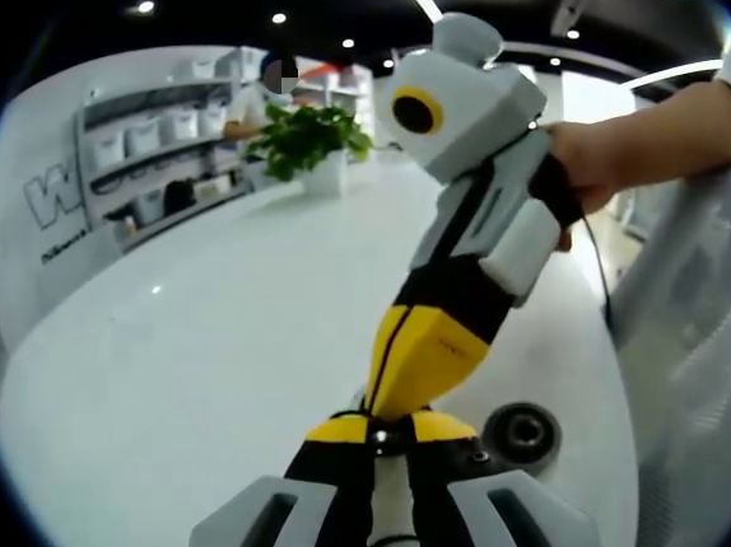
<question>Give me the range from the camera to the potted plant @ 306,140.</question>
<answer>Approximately 65.0 centimeters.</answer>
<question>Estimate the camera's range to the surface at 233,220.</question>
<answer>Approximately 69.1 centimeters.</answer>
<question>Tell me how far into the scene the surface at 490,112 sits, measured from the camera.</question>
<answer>Approximately 9.2 centimeters.</answer>
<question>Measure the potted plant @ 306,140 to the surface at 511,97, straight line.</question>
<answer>Approximately 66.9 centimeters.</answer>
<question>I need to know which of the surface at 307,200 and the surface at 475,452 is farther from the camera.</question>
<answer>The surface at 307,200.</answer>
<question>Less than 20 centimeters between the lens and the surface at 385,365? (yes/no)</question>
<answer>Yes.</answer>
